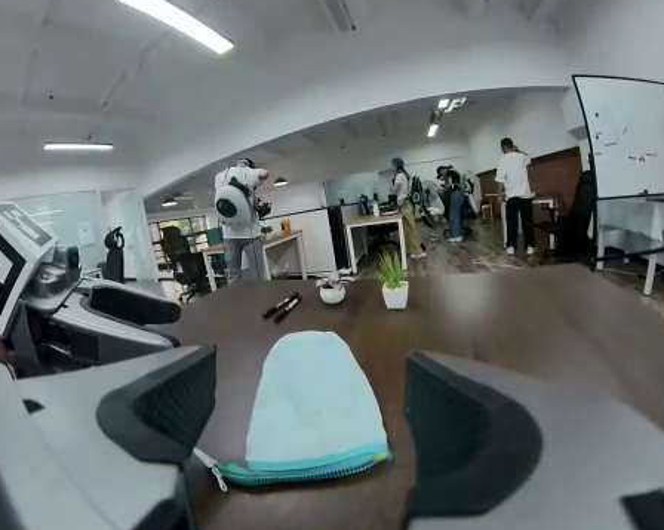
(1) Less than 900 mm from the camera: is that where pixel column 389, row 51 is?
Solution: No
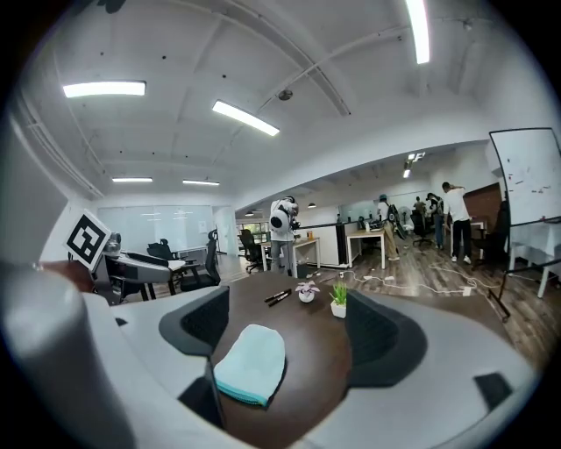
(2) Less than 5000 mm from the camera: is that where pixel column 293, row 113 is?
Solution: Yes
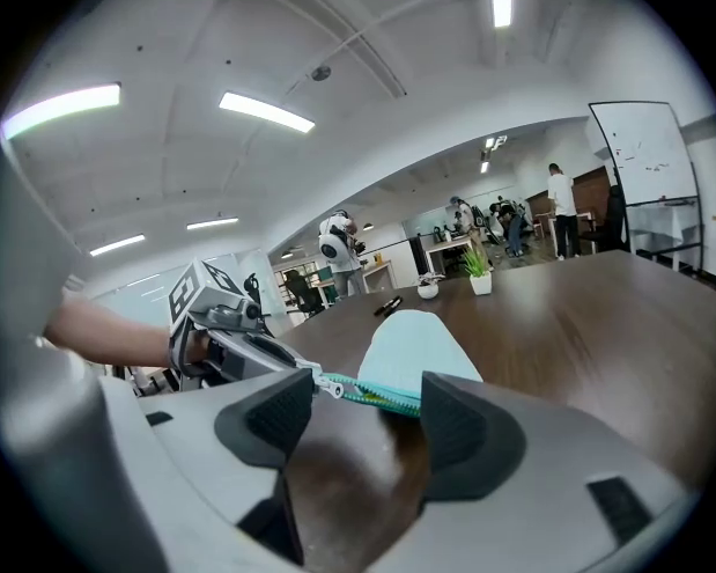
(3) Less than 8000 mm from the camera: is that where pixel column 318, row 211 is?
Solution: Yes
